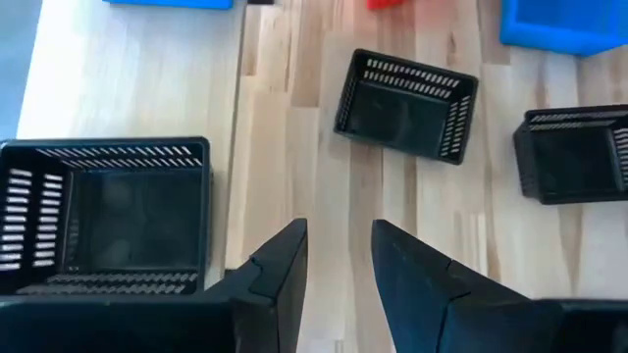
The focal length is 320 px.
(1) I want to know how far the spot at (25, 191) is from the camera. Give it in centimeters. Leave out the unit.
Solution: 24
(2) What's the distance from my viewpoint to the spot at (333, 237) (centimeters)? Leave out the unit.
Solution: 41
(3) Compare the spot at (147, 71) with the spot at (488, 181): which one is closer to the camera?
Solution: spot at (147, 71)
